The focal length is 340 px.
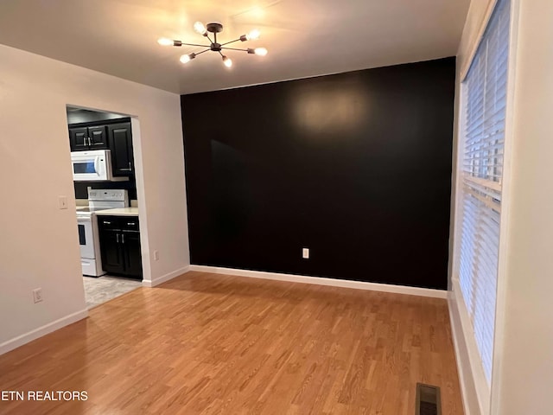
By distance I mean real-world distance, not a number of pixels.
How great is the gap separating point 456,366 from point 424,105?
2344 mm

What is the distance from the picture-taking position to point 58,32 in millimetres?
2389

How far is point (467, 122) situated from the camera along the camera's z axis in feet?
8.20

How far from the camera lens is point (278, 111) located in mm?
3998

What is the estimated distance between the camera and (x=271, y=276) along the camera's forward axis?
4.25 m

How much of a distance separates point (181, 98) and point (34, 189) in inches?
88.2

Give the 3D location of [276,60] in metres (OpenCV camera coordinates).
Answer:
(0.00, -1.36, 3.15)

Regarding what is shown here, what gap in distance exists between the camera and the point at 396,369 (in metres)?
2.30

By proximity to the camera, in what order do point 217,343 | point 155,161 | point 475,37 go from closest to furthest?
point 475,37 < point 217,343 < point 155,161

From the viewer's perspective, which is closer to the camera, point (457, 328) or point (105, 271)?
point (457, 328)

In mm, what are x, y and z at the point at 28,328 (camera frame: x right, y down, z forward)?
(-2045, 992, 2785)

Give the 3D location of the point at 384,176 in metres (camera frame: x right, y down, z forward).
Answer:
(1.14, -0.33, 3.59)

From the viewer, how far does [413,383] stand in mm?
2143

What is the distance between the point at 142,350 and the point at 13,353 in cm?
100

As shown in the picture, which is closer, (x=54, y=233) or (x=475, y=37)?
(x=475, y=37)

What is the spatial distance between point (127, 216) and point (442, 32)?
3812 millimetres

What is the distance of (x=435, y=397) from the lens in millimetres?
2018

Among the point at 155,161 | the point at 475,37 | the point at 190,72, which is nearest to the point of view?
the point at 475,37

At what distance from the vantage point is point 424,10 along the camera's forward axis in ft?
7.24

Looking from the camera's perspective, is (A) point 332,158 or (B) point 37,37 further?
(A) point 332,158

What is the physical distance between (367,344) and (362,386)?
0.54m

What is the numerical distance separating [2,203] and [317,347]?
2.68 metres

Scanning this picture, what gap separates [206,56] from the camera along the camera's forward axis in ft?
9.78
